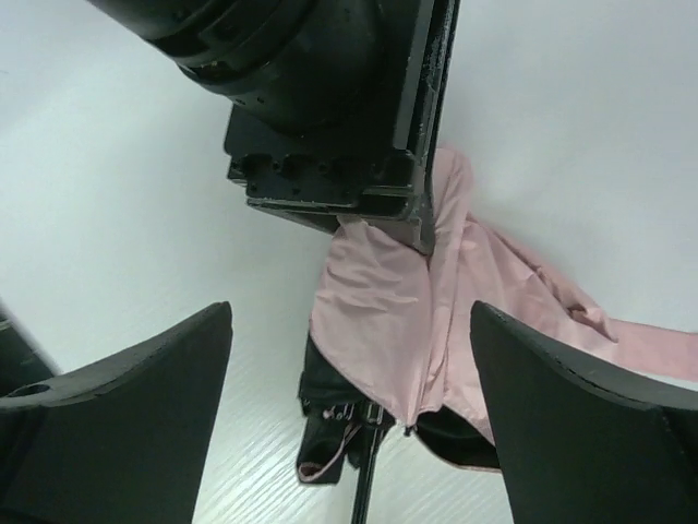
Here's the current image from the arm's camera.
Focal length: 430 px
How far apart are the point at (670, 345) and the point at (21, 144) in real space, point to point? Report lengths in mm.
=> 408
How far apart are the point at (556, 183) and the point at (506, 51) in real space, point to point? Report lengths in mm.
=> 88
How far apart are the point at (437, 331) and the point at (433, 278) in real space, point to point? Report lengths in mm.
=> 27
Depth estimate for the point at (675, 390), please. Report lengths in mm.
=> 77
Compute the depth of the point at (556, 183) in camera coordinates. Report lengths in mm.
=> 265
